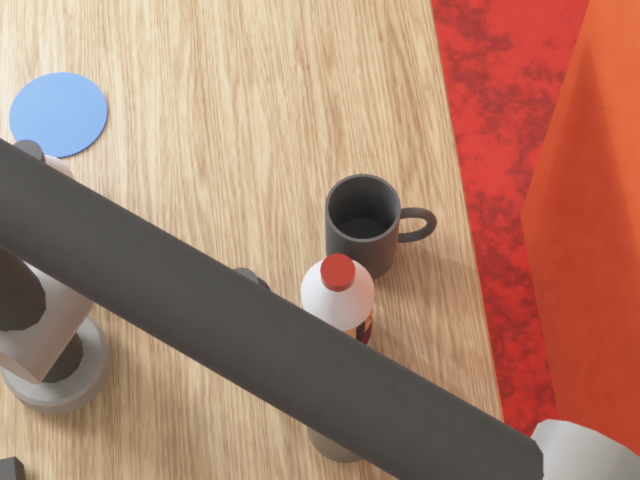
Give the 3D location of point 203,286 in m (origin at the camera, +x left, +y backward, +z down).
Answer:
(0.067, -0.692, 0.027)

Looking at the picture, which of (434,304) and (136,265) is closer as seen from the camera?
(136,265)

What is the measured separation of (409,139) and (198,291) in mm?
595

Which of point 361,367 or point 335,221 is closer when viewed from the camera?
point 361,367

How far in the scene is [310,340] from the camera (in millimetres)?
683

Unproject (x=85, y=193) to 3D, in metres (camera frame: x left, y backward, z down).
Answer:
(0.140, -0.718, -0.028)

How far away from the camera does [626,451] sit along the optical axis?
25.94 inches

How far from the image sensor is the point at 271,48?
1.294 m

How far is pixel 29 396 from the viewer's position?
110.1 centimetres

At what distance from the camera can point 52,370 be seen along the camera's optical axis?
1078 mm

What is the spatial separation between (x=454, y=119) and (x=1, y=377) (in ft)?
3.887

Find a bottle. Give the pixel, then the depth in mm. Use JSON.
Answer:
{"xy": [340, 295], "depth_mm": 1029}

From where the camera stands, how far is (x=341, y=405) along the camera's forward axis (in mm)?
673

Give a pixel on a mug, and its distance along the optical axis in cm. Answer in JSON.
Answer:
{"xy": [369, 218], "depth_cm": 120.2}

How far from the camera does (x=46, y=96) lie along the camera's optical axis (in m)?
1.268

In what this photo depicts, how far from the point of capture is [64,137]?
4.094 ft

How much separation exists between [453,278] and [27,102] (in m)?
0.484

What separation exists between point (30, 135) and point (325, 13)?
34.3cm

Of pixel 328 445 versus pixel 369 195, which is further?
pixel 369 195
